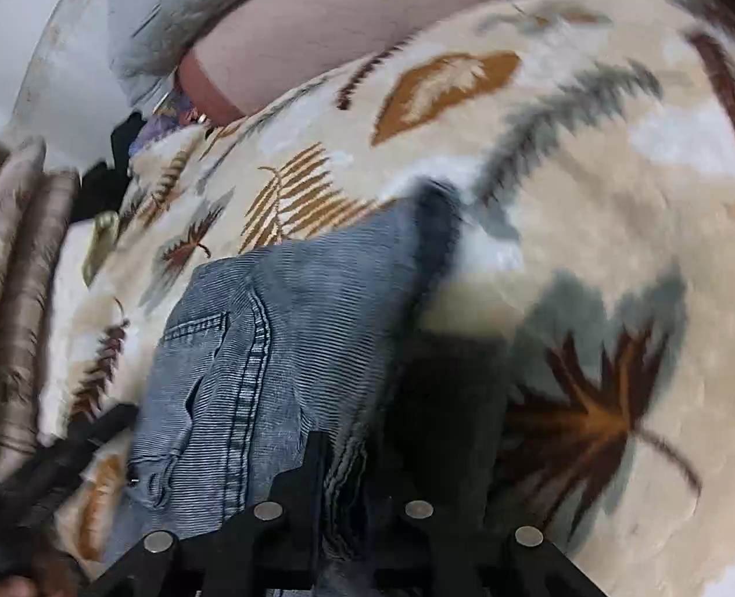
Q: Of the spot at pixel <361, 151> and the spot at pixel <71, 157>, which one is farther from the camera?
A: spot at pixel <71, 157>
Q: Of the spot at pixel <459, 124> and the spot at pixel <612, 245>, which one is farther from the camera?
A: spot at pixel <459, 124>
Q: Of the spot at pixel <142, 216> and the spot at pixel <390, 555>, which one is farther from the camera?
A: spot at pixel <142, 216>
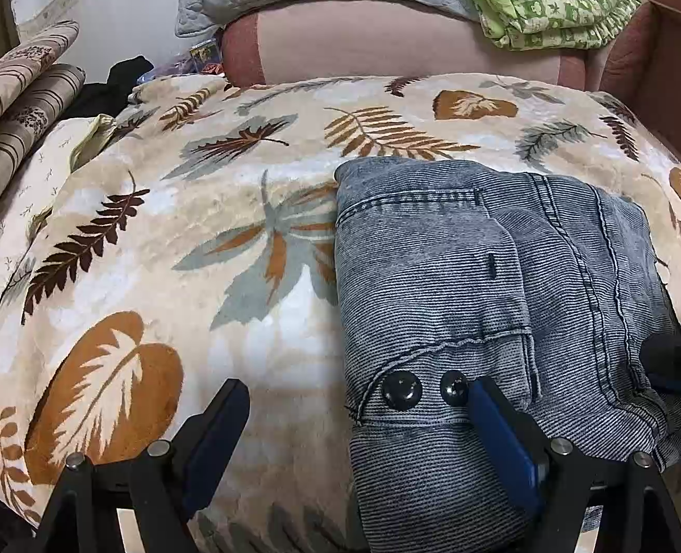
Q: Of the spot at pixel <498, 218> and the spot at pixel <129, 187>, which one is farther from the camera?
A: spot at pixel <129, 187>
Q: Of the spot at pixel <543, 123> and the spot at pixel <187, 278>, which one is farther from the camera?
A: spot at pixel <543, 123>
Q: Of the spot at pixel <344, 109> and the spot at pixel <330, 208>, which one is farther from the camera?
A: spot at pixel <344, 109>
